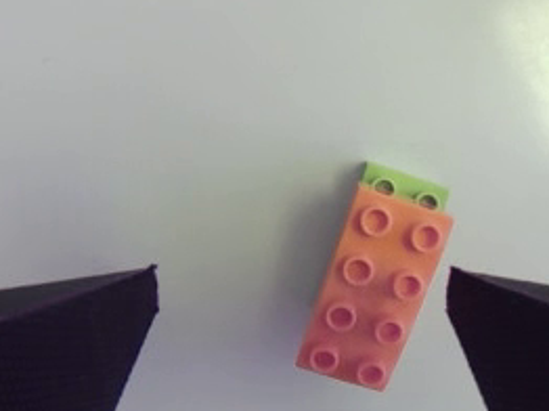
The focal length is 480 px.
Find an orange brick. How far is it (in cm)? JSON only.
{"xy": [376, 284], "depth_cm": 14.2}
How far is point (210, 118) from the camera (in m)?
0.187
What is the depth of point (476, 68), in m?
0.179
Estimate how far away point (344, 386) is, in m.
0.185
